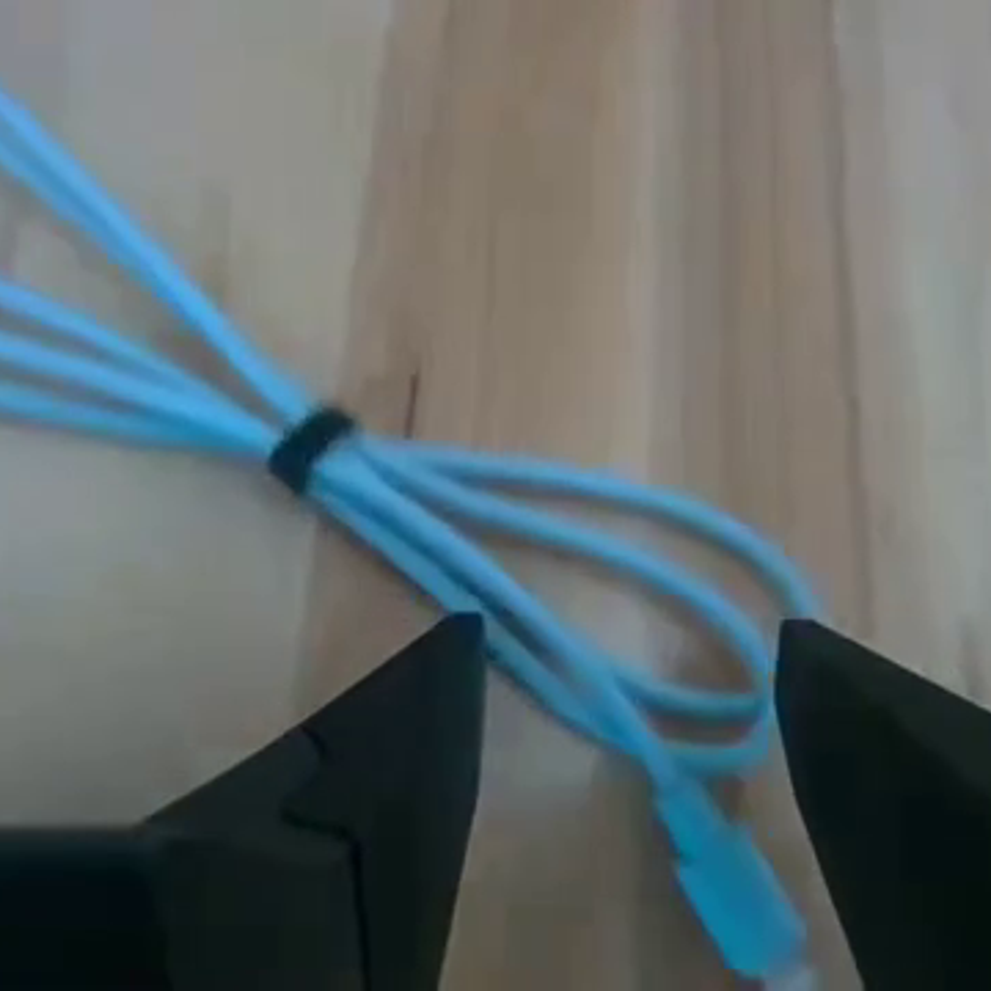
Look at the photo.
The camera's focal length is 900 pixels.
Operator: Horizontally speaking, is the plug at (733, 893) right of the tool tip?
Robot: yes
